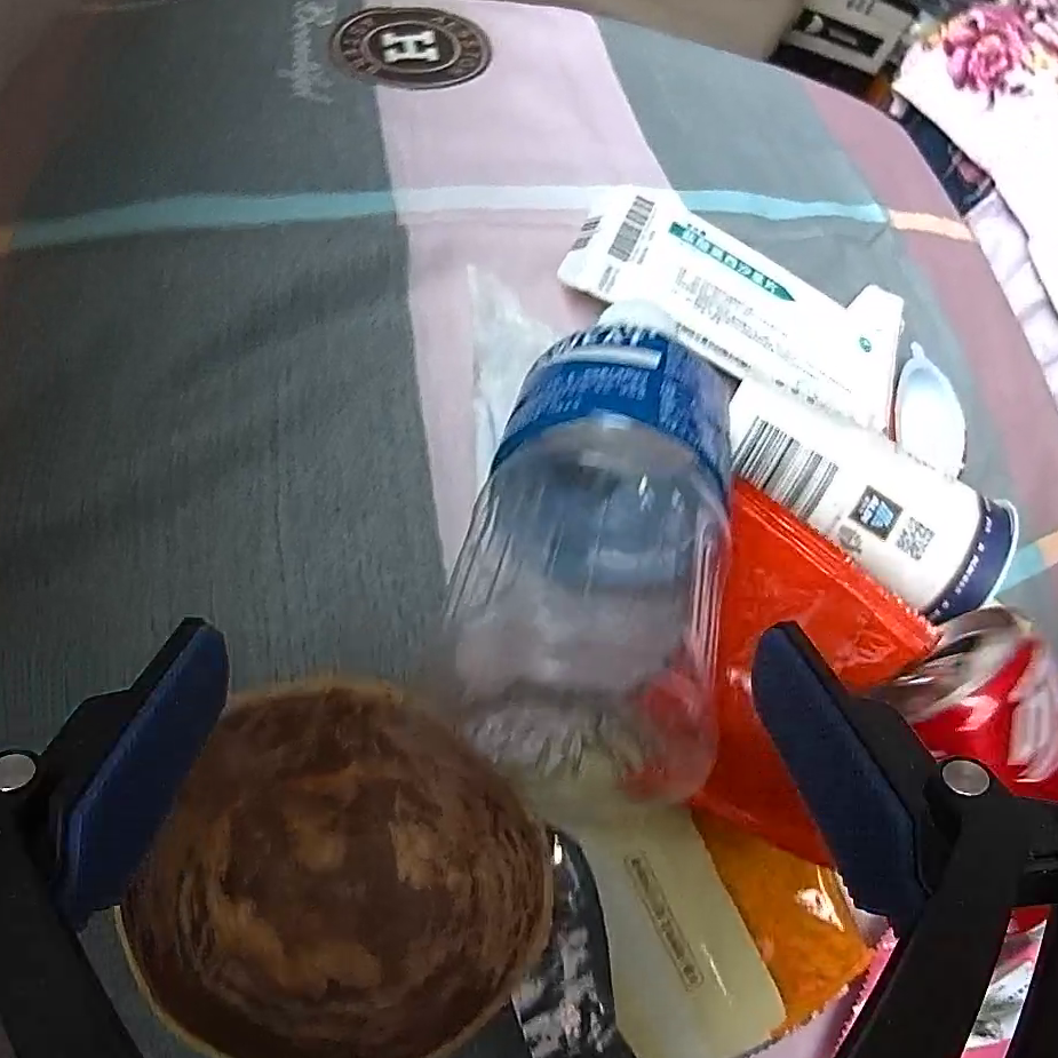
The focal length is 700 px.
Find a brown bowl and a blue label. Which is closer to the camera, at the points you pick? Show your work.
Brown bowl: pixel (335, 903), depth ~ 15.6 cm
Blue label: pixel (603, 372), depth ~ 17.6 cm
Depths: 15.6 < 17.6
Closer: brown bowl
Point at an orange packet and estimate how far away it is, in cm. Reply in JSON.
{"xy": [787, 573], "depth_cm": 19.3}
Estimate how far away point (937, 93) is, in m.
0.664
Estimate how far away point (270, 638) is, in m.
0.187
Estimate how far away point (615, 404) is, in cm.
16.6
